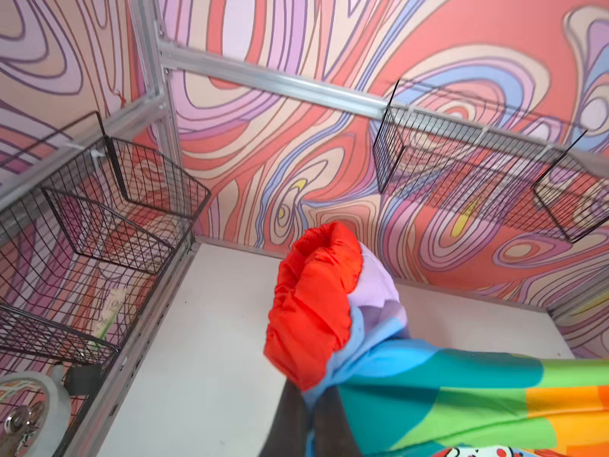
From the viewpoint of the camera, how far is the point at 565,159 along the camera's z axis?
1.686 feet

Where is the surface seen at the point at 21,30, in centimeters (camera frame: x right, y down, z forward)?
(-29.9, -19.6, 26.6)

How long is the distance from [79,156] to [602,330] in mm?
1246

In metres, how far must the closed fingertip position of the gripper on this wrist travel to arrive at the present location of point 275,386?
0.513

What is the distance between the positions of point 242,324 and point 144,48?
1.822 ft

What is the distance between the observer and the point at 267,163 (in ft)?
2.013

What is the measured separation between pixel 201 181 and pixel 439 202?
612 mm

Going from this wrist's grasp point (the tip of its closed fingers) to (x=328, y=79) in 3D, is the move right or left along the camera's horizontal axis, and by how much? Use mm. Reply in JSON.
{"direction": "right", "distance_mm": 47}

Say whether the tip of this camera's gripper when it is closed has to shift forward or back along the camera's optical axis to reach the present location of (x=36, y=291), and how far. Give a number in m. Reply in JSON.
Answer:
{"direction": "forward", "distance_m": 0.236}

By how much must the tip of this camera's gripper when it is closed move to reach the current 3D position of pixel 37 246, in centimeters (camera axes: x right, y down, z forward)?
(-33.0, -2.9, 21.9)

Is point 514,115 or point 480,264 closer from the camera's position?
point 514,115

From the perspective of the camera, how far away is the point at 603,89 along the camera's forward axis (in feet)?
1.532

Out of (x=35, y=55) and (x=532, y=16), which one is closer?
(x=35, y=55)

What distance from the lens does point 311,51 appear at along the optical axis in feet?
1.565

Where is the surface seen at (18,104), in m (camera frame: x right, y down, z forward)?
(-0.314, -0.128, 0.277)

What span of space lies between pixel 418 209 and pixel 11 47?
2.413 ft

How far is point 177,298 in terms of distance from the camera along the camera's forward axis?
0.622 m

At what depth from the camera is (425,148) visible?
0.562 meters

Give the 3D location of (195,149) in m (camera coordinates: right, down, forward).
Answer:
(-0.262, -0.179, 0.609)

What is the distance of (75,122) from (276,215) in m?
0.447

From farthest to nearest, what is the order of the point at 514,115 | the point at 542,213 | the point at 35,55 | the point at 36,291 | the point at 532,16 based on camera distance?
the point at 542,213 > the point at 514,115 > the point at 532,16 > the point at 36,291 > the point at 35,55

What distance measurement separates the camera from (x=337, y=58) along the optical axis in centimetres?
48.0

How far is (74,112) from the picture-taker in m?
0.346

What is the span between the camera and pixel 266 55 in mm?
489

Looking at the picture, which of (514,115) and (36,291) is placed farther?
(514,115)

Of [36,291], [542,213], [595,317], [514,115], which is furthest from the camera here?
[595,317]

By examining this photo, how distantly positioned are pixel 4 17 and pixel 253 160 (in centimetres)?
40.5
